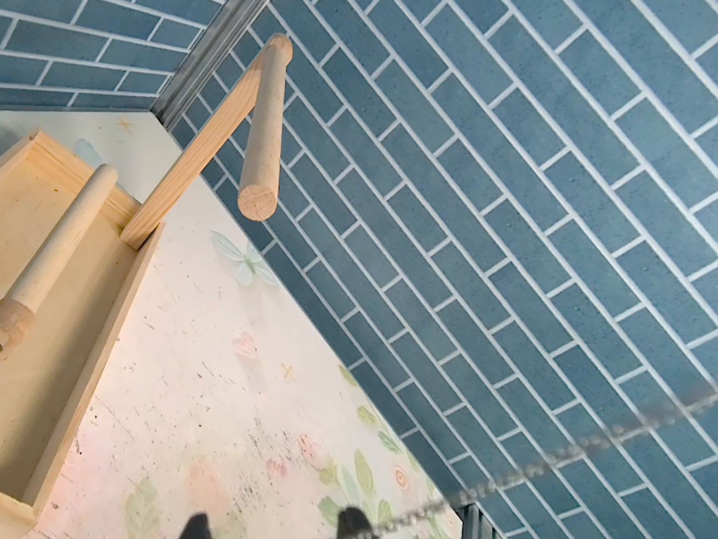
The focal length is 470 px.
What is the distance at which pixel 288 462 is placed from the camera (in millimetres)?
487

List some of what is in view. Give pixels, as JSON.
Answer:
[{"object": "stand", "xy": [82, 351]}]

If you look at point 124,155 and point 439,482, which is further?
point 439,482

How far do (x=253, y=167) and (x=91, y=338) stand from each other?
0.829 feet

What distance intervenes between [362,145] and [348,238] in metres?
0.125

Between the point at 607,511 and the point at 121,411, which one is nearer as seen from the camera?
the point at 121,411

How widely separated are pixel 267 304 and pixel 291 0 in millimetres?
379

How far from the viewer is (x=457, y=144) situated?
2.011ft

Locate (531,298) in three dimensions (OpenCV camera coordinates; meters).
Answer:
(0.209, 0.033, 0.648)

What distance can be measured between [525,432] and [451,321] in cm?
17.4

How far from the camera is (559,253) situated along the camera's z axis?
24.52 inches

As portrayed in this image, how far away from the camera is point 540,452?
2.335 feet

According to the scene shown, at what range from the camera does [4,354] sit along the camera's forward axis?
177 millimetres

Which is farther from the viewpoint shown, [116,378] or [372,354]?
[372,354]

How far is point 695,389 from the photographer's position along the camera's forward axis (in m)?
0.633

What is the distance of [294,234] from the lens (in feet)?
2.331

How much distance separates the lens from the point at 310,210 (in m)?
0.692

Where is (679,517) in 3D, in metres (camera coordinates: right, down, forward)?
(0.390, 0.287, 0.687)
